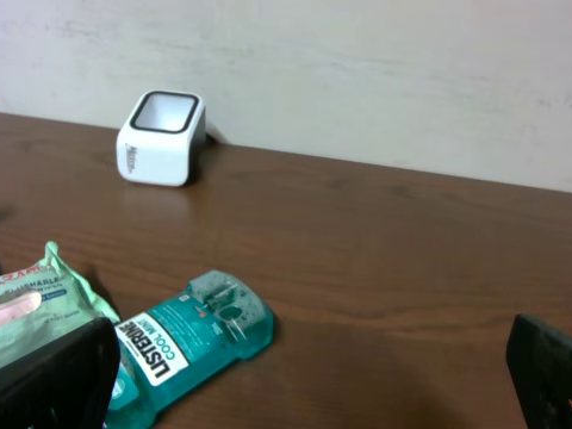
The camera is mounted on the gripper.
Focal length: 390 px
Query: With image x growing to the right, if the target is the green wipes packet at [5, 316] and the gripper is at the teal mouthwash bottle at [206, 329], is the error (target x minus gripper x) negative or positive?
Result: Negative.
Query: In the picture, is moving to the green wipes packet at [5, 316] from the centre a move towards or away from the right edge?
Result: Away from.
